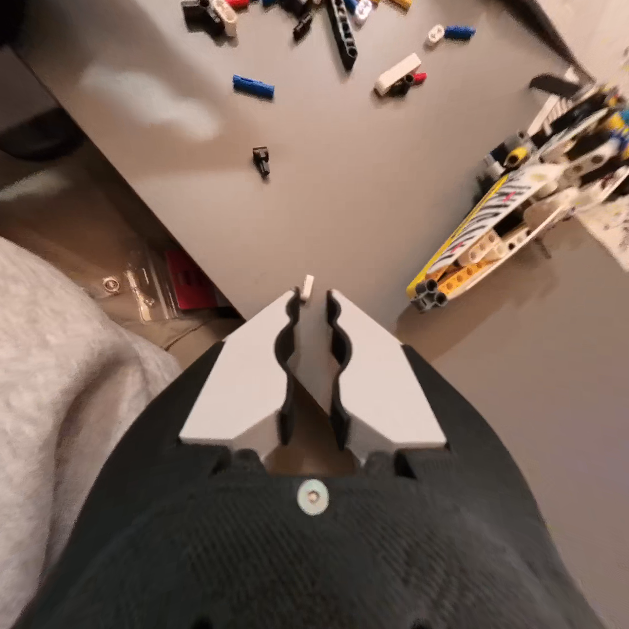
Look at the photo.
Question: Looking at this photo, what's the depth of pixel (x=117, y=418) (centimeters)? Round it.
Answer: 12 cm

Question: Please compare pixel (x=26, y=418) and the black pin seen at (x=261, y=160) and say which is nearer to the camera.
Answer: pixel (x=26, y=418)

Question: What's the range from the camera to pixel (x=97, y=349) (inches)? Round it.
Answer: 4 in

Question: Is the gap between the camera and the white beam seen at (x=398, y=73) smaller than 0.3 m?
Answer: yes

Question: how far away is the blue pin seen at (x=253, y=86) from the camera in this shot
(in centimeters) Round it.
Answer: 15 cm

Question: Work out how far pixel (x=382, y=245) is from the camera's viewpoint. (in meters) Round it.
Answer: 0.17 m

